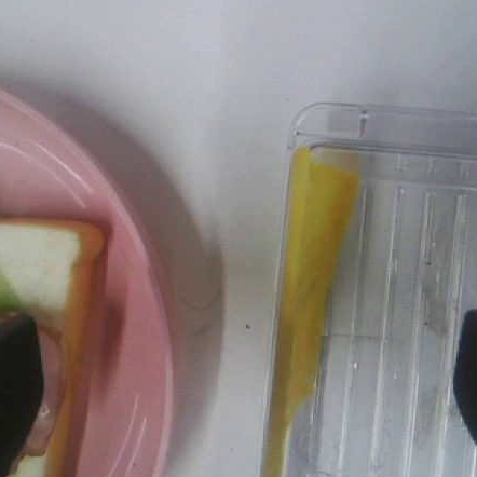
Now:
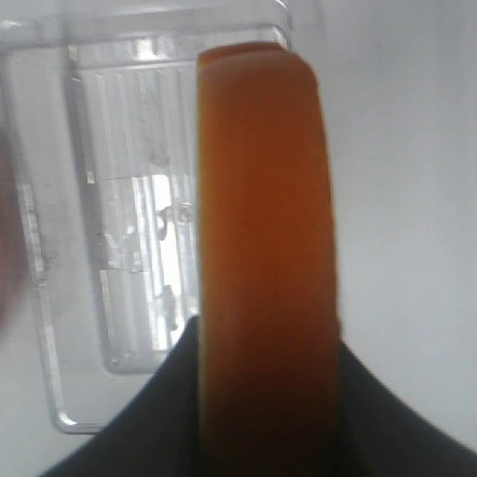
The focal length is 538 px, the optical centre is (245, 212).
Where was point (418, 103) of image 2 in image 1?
out of view
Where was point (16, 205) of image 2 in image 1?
[200, 349]
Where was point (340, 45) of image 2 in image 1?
out of view
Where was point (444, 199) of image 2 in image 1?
out of view
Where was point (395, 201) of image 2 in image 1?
out of view
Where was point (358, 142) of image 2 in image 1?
out of view
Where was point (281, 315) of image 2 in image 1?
moved
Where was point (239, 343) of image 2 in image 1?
moved
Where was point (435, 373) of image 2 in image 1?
out of view
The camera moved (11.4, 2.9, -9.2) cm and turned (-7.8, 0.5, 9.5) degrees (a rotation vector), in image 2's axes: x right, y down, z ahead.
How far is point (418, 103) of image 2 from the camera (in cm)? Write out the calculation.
In image 1: out of view, so can't triangulate
Estimated depth ≈ 27.1 cm
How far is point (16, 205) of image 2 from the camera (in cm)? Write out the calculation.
In image 1: (200, 349)
Lens distortion: small
Without the rotation = (200, 349) rotated by (7.8, -0.5, -9.5) degrees = (213, 279)
Shift in x = 213 − 16 = 197 px
Pixels from centre = 213 − 245 = -32 px
Depth = (focal length × move right − pixels from centre × move ahead) / shift = (538 × 11.4 − (-32) × (-9.2)) / 197 = (6133.2 − 294.4) / 197 = 5838.8 / 197 = 29.6 cm
